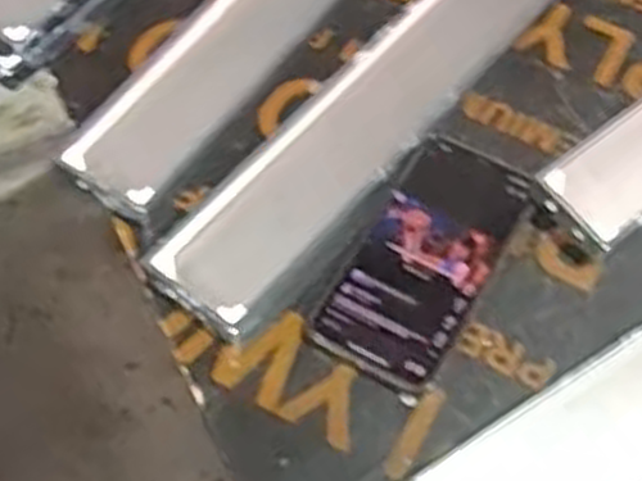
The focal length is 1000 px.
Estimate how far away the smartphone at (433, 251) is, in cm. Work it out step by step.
Edge pixels: (490, 158), (360, 370)
True size across the view ≈ 14.3 cm
Size in the image = √((490 − 360)² + (370 − 158)²) = 249 px
Depth = focal length × true size / size in the image = 1000 × 14.3 / 249 = 57.4 cm
